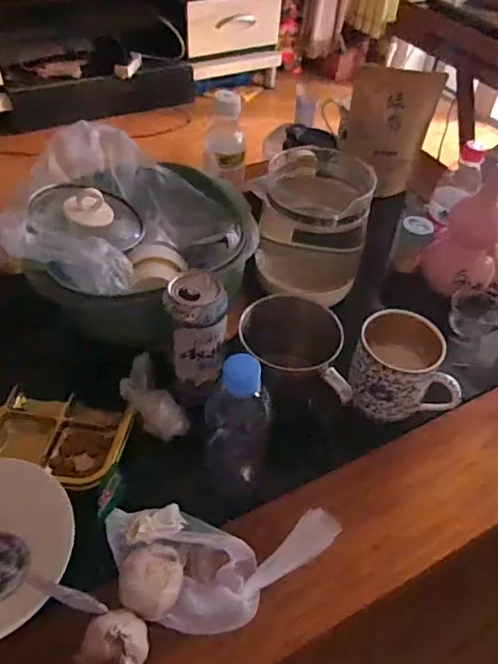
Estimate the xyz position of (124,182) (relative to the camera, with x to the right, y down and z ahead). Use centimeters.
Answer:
(-16.5, -19.7, 69.1)

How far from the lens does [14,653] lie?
45.6 cm

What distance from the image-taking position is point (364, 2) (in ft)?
6.894

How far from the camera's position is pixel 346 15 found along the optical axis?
213.2cm

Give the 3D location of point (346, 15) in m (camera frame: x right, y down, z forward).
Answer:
(0.400, -1.291, 2.133)

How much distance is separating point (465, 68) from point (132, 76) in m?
1.197

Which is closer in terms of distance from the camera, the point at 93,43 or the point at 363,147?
the point at 363,147

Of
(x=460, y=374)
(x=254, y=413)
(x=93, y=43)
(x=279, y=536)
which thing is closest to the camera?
(x=254, y=413)

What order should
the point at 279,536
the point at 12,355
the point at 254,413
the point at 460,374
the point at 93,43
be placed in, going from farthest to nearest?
the point at 93,43, the point at 12,355, the point at 460,374, the point at 279,536, the point at 254,413

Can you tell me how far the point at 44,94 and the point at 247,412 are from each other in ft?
5.772

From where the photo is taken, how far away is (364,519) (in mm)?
537

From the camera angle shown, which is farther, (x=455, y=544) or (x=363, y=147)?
(x=363, y=147)

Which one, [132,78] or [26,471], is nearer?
[26,471]

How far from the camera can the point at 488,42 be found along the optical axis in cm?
106.9

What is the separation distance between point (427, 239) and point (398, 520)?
406 millimetres

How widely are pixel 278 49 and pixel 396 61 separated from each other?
0.479m

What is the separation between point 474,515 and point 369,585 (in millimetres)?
141

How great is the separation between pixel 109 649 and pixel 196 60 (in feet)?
6.533

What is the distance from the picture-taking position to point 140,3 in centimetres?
176.8

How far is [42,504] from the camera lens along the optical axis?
53.4 cm

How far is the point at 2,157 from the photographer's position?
5.643 feet

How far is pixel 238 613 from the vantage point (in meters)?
0.447

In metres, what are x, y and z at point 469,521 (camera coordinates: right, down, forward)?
(0.228, 0.196, 0.541)
